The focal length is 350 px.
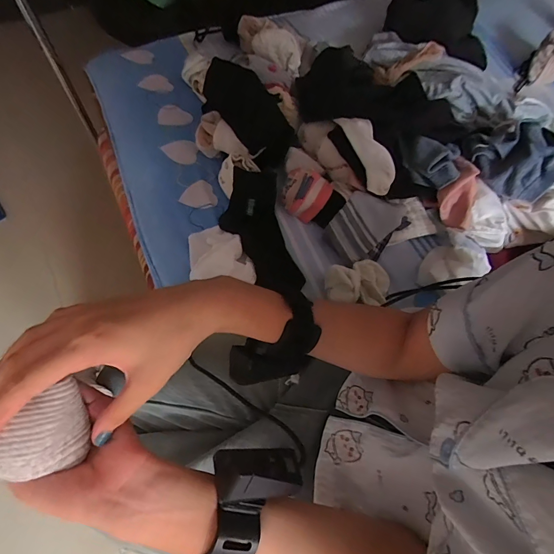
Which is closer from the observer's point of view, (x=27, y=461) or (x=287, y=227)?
(x=27, y=461)

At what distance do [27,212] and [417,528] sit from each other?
140.1cm

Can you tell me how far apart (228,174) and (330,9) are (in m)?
0.622

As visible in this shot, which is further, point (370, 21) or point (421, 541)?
point (370, 21)

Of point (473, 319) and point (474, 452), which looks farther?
point (473, 319)

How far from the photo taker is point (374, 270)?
562mm

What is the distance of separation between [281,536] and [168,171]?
1.811ft

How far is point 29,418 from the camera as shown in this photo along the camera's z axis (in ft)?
0.734

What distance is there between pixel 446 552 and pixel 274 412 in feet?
0.647

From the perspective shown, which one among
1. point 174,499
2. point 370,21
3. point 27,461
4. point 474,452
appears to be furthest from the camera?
point 370,21

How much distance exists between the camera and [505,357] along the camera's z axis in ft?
0.943

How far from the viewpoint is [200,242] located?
548 mm

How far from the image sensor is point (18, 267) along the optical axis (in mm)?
1192

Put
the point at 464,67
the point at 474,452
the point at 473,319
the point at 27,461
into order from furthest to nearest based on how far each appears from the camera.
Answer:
the point at 464,67, the point at 473,319, the point at 27,461, the point at 474,452

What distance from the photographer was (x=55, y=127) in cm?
128.5

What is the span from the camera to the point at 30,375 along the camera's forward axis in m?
0.210

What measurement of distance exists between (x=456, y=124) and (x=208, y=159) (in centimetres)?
44.1

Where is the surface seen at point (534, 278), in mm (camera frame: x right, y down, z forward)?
(183, 1, 254)

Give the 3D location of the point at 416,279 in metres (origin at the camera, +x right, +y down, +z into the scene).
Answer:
(0.221, 0.003, 0.564)

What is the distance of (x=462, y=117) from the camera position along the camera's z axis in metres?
0.648

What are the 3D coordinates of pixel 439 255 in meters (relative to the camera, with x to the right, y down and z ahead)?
(0.257, -0.034, 0.565)

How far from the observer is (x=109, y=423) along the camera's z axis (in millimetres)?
248

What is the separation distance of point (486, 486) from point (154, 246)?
1.674ft
